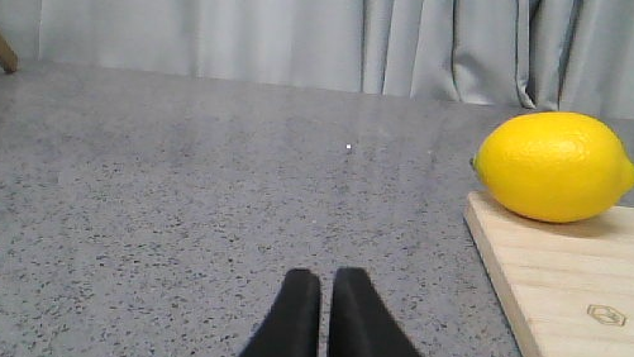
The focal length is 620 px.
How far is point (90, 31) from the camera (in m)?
0.719
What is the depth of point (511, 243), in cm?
35.3
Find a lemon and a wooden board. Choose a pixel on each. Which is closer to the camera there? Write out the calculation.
Lemon: pixel (558, 167), depth ≈ 35.4 cm
Wooden board: pixel (614, 298), depth ≈ 30.9 cm
Depths: 30.9 < 35.4
Closer to the camera: wooden board
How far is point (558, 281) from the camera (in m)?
0.319
